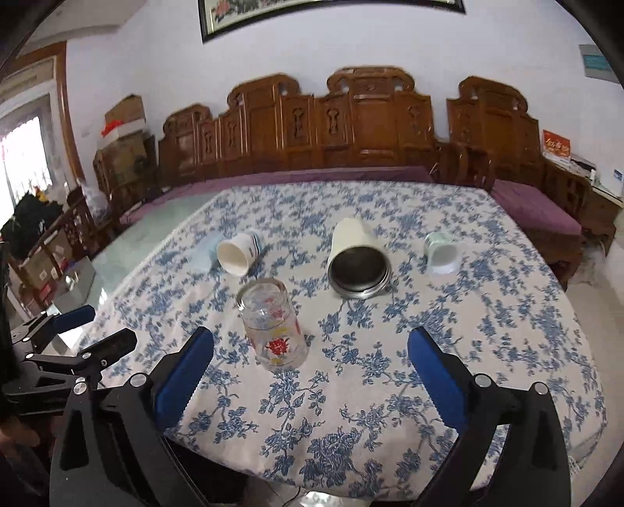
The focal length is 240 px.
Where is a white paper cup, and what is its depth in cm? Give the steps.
Pixel: (237, 254)
Edges: (235, 236), (248, 269)
Size in pixels = √((248 − 235)² + (269 − 236)²) = 35 px
Real size ≈ 6.4 cm
Distance from the camera = focal length × real size / size in pixels = 240 × 6.4 / 35 = 43.9 cm
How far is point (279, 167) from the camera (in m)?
1.43
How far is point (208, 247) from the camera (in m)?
0.44
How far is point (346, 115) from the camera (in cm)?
120.8
